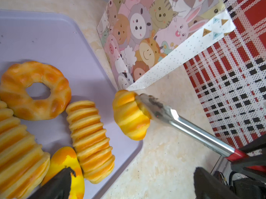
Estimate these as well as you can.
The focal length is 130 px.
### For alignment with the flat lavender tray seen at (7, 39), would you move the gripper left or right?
Going by the photo, left.

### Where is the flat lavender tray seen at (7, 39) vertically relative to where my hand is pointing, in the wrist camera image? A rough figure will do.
It's 8 centimetres up.

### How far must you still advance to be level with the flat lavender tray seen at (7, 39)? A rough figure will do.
Approx. 21 centimetres.

